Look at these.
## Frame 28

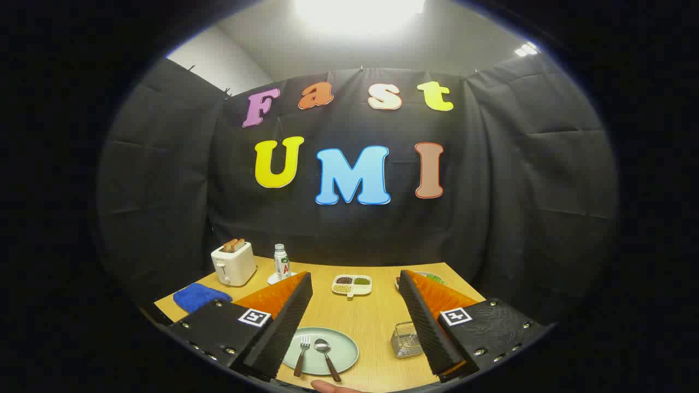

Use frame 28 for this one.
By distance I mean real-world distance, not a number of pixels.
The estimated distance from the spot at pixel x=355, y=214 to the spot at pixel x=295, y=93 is 93.5 centimetres.
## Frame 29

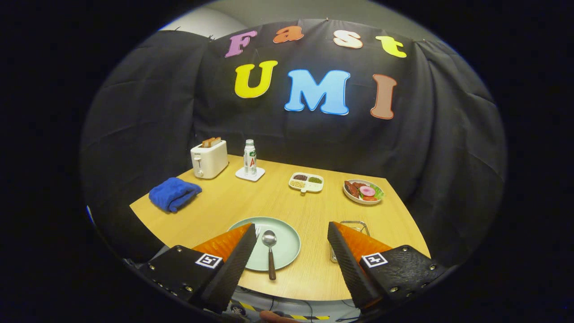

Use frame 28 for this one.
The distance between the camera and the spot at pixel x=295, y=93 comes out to 87.6 centimetres.
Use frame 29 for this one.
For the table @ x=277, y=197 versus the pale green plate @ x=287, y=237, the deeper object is the table.
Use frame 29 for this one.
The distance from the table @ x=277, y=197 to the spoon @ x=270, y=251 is 28.1 centimetres.
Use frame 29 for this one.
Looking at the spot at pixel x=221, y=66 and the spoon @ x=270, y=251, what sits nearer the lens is the spoon @ x=270, y=251.
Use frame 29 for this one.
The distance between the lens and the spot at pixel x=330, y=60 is 59.9 centimetres.
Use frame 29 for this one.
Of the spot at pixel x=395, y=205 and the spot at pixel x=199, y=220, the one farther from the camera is the spot at pixel x=395, y=205.
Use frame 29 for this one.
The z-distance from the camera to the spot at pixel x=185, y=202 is 45.0 centimetres.
